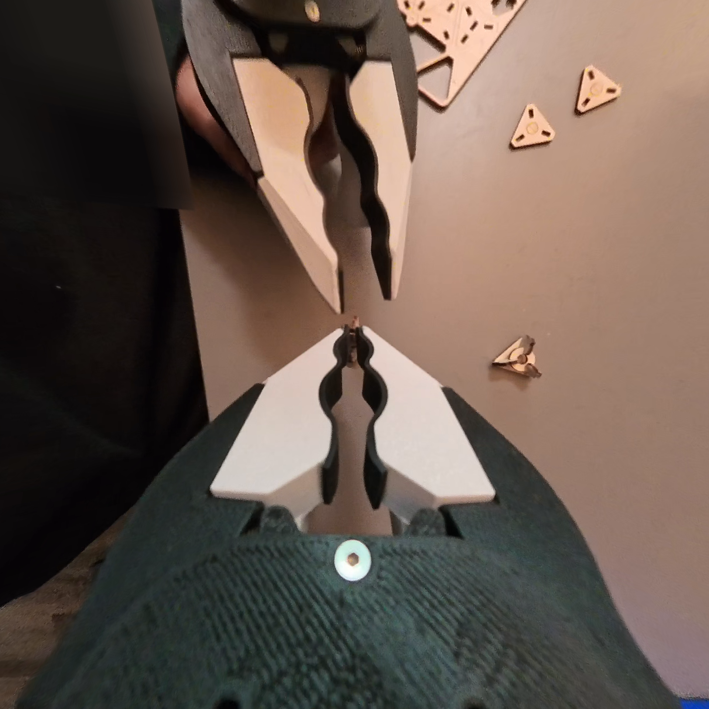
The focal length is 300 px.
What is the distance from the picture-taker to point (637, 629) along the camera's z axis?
0.23 meters

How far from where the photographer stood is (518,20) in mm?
209

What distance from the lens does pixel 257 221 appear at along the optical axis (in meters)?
0.23

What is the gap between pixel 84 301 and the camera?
8.12 inches

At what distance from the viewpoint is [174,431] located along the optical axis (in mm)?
261

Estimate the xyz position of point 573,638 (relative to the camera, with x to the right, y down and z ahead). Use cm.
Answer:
(3.1, 4.0, 4.2)

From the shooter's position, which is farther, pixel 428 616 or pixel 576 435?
pixel 576 435

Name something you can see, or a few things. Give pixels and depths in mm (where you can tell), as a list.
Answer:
- small thin wooden pin [355,321]
- cut wooden sheet [456,42]: 209 mm

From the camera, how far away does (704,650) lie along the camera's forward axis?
0.23 m

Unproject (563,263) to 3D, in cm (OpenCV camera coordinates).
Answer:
(15.4, -6.7, 21.9)

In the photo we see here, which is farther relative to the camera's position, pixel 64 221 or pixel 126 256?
pixel 126 256

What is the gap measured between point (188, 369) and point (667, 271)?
373 mm

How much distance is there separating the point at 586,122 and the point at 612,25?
0.06 meters

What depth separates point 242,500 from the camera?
63 mm

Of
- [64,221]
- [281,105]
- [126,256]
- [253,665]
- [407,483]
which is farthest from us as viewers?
[126,256]

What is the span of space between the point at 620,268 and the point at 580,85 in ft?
0.43

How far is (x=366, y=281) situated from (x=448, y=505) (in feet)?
0.62

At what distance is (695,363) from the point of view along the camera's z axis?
0.22 m
